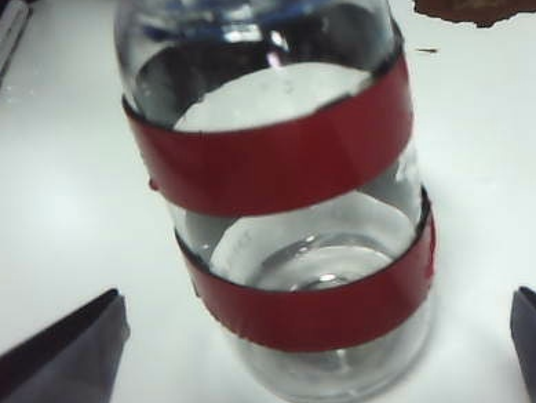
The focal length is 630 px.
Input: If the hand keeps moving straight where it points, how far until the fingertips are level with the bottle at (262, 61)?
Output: About 37 mm
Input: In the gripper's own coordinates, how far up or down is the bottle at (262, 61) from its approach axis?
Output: 37 mm up
